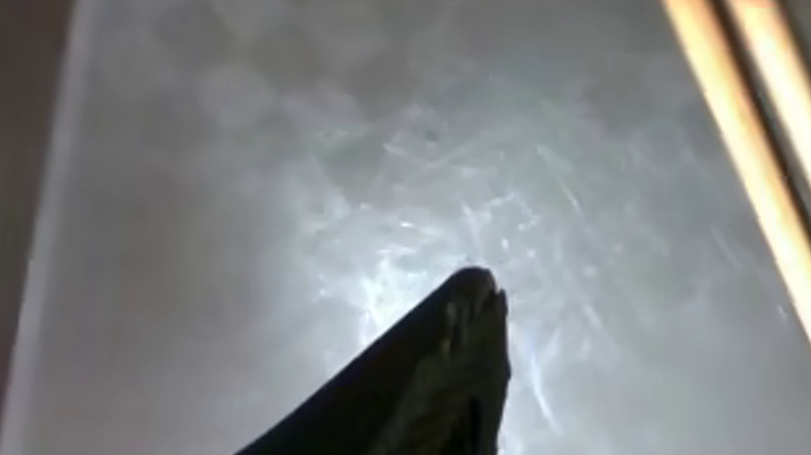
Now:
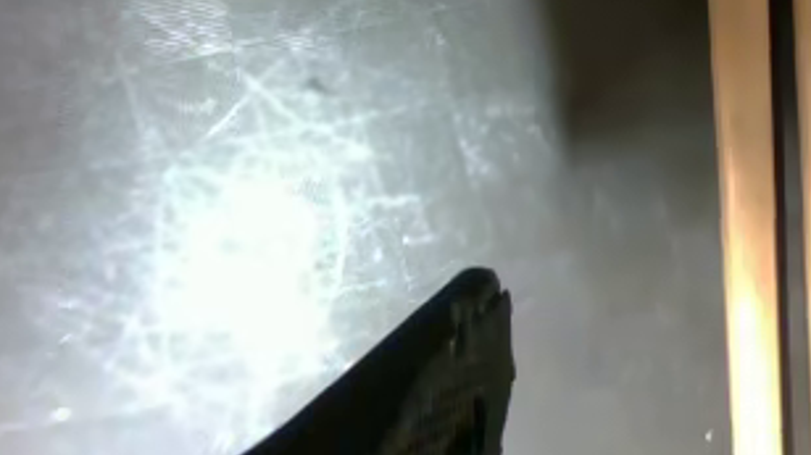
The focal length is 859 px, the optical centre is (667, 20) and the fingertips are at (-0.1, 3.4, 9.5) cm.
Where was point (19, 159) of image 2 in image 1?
[261, 238]
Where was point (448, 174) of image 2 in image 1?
[534, 171]
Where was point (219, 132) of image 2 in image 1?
[380, 186]
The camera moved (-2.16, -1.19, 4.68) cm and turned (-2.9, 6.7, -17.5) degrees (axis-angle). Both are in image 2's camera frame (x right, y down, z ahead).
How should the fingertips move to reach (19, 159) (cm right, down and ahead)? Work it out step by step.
In image 1: (261, 238)
Lens distortion: small
With the camera's turn undone = (261, 238) rotated by (2.9, -6.7, 17.5) degrees = (91, 51)
Parallax in y = 51 − 159 = -108 px
Pixels from centre = 51 − 20 = 31 px
Depth = (focal length × move down − pixels from centre × move ahead) / parallax = (859 × (-1.19) − 31 × 4.68) / (-108) = (-1022.21 − 145.08) / (-108) = -1167.29 / (-108) = 10.8 cm
Right of the camera = (x − centre x) × depth / focal length = (19 − 667) × 10.8 / 859 = -8.1 cm
Down from the camera = (y − centre y) × depth / focal length = (159 − 20) × 10.8 / 859 = 1.7 cm
Offset = (right, down, depth) − fingertips = (-8.1, 1.7, 10.8) − (-0.1, 3.4, 9.5) = (-8.0, -1.7, 1.3) cm
Is that point where the fingertips would close? no
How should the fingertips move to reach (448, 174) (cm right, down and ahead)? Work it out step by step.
In image 1: (534, 171)
Lens distortion: small
With the camera's turn undone = (534, 171) rotated by (2.9, -6.7, 17.5) degrees = (398, 67)
Parallax in y = 67 − 174 = -107 px
Pixels from centre = 67 − 20 = 47 px
Depth = (focal length × move down − pixels from centre × move ahead) / parallax = (859 × (-1.19) − 47 × 4.68) / (-107) = (-1022.21 − 219.96) / (-107) = -1242.17 / (-107) = 11.6 cm
Right of the camera = (x − centre x) × depth / focal length = (448 − 667) × 11.6 / 859 = -3.0 cm
Down from the camera = (y − centre y) × depth / focal length = (174 − 20) × 11.6 / 859 = 2.1 cm
Offset = (right, down, depth) − fingertips = (-3.0, 2.1, 11.6) − (-0.1, 3.4, 9.5) = (-2.9, -1.3, 2.1) cm
Is that point where the fingertips would close? no
